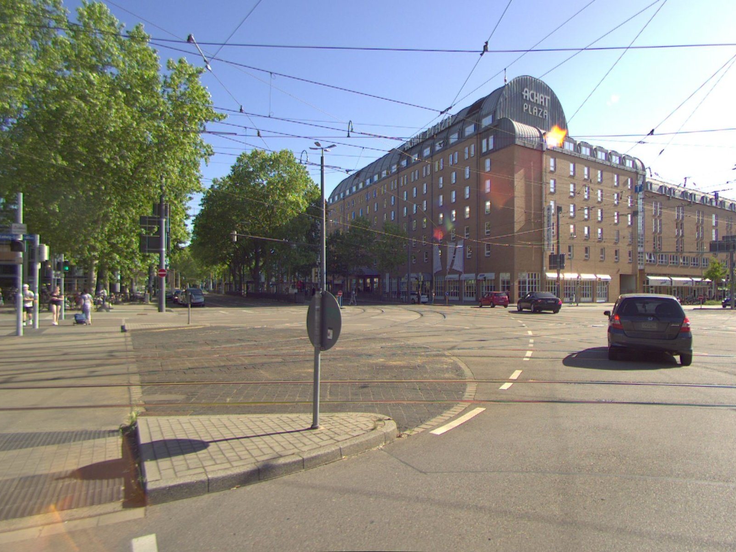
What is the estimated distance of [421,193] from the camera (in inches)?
2993

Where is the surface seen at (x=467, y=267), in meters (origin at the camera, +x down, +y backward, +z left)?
(-1.09, -64.28, -14.19)

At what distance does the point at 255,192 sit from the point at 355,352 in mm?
48762

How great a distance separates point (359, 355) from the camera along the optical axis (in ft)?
34.6

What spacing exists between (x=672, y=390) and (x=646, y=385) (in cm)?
35

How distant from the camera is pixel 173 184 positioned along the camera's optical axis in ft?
111

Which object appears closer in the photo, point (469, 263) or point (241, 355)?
point (241, 355)

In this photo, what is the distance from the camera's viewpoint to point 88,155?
28.5m

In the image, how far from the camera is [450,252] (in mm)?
61808

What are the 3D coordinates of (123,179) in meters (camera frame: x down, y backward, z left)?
(-6.87, -33.81, 18.00)

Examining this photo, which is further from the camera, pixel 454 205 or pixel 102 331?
pixel 454 205

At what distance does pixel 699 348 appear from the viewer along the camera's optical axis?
38.9 feet

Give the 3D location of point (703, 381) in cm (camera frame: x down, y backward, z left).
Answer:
(176, -779, -585)

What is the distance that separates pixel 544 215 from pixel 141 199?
47.0 meters

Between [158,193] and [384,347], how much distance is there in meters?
27.2

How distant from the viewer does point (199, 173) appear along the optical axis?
1368 inches

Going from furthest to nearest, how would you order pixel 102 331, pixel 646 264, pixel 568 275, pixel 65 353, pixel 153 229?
1. pixel 646 264
2. pixel 568 275
3. pixel 153 229
4. pixel 102 331
5. pixel 65 353

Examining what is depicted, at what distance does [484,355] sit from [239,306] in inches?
1121

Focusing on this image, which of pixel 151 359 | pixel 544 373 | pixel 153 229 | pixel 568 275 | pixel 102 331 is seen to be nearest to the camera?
pixel 544 373

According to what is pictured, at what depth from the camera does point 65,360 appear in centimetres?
978

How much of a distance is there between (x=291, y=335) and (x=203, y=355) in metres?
4.57

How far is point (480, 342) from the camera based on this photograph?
42.4 ft

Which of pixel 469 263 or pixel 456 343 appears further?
pixel 469 263
